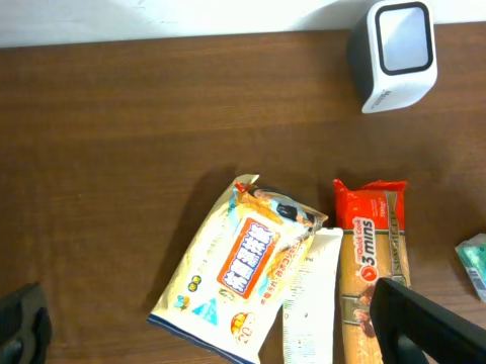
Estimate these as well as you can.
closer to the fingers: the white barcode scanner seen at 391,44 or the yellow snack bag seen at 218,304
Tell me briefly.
The yellow snack bag is nearest.
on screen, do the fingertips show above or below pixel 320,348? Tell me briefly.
The fingertips appear above pixel 320,348 in the picture.
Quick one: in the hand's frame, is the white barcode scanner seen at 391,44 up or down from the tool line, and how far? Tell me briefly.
Move the gripper 4.8 cm up.
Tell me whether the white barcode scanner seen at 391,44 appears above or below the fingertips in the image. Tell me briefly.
In the image, the white barcode scanner seen at 391,44 is above the fingertips.
